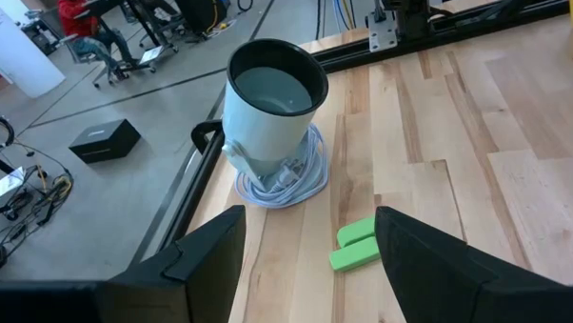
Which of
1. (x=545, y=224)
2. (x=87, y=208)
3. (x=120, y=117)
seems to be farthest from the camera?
(x=120, y=117)

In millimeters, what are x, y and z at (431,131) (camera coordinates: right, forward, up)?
(197, 420, 41)

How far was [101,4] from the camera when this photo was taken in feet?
11.19

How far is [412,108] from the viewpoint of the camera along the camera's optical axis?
467 millimetres

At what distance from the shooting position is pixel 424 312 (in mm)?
76

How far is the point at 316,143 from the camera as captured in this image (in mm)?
437

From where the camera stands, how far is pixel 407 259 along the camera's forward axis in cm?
8.4

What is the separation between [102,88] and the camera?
408.6cm

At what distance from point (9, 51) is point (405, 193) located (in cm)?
549.8

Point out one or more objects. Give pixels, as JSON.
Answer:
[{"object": "white cup", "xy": [271, 110]}]

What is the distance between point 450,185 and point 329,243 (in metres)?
0.15

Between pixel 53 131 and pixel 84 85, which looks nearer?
pixel 53 131

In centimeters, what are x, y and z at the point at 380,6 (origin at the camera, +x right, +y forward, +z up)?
(20.0, 65.8, 33.1)

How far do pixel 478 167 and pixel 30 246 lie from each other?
2897 millimetres

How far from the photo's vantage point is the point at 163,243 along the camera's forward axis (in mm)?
431

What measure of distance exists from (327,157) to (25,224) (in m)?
2.97

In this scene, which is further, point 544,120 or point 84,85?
point 84,85

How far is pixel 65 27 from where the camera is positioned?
3434 millimetres
